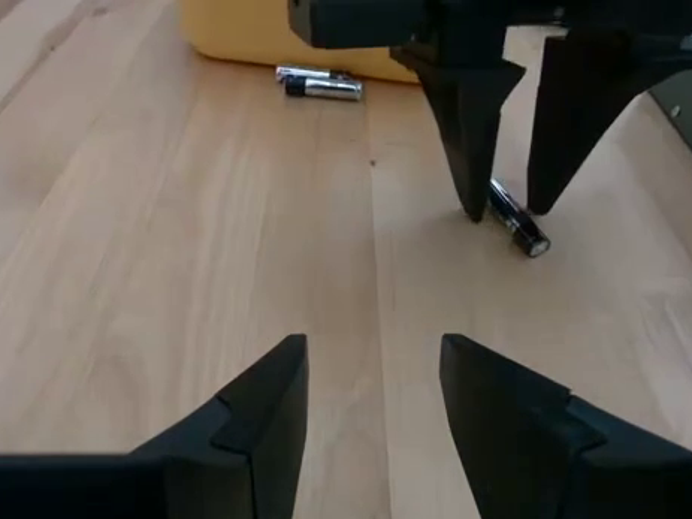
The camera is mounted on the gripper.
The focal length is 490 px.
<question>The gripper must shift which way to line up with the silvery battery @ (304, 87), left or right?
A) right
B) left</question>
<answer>B</answer>
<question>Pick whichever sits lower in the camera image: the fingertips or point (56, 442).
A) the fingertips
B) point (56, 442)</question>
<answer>B</answer>
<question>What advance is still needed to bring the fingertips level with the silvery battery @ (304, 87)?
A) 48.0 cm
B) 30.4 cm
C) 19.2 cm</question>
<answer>C</answer>
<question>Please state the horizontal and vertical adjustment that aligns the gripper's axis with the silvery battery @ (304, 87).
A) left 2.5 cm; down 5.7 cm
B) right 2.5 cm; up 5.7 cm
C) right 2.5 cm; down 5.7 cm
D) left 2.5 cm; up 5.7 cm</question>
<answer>D</answer>
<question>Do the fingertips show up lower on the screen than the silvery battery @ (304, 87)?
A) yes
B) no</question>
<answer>A</answer>
